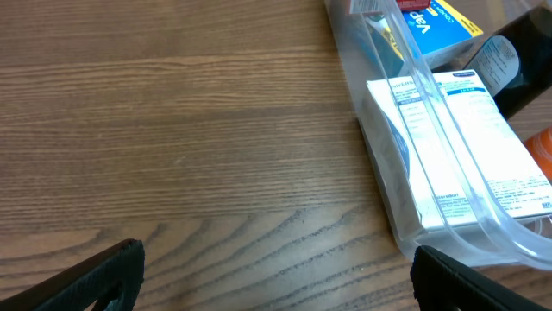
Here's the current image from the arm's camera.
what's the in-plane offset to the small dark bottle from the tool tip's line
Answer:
15.3 cm to the right and 4.8 cm up
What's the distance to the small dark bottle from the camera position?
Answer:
18.1 cm
